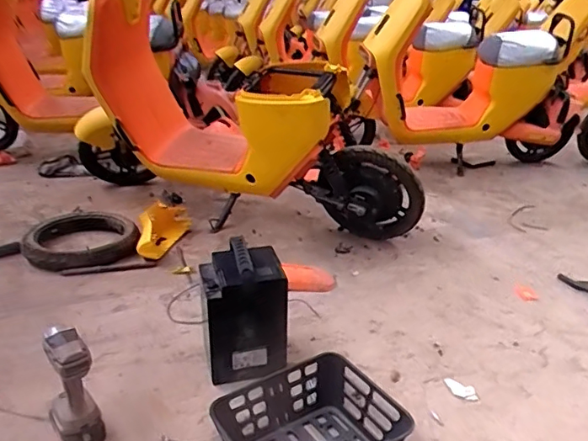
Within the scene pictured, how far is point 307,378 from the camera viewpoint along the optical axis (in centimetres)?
115.0

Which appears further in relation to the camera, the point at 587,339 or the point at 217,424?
the point at 587,339

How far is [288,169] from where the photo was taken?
1835 millimetres

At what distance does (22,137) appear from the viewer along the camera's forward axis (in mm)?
2288

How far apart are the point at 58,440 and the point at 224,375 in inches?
14.13

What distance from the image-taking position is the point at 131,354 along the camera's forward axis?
4.232 ft

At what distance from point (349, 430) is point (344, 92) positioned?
1.141m

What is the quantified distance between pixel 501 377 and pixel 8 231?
1.603m

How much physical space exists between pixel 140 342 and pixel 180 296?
0.222 m

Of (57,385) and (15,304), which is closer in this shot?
(57,385)

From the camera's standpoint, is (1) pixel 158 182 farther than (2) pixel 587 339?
Yes

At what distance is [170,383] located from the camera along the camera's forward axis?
1219mm

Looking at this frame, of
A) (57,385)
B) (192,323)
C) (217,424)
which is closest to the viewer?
(217,424)

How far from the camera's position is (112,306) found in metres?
1.474

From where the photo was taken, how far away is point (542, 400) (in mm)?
1266

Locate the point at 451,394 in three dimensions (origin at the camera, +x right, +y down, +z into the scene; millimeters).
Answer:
(379, 418, 1258)

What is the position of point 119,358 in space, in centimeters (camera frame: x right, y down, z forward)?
(-42.7, 33.8, 127.9)

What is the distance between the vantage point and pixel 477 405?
1227 mm

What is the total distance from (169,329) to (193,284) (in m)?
0.230

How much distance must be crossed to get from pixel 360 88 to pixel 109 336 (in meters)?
1.832

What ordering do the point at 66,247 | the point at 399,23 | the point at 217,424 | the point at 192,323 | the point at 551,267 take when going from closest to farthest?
the point at 217,424 → the point at 192,323 → the point at 66,247 → the point at 551,267 → the point at 399,23

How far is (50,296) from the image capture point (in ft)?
4.889

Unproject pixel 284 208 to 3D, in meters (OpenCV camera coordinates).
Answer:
(-0.041, -0.051, 2.189)
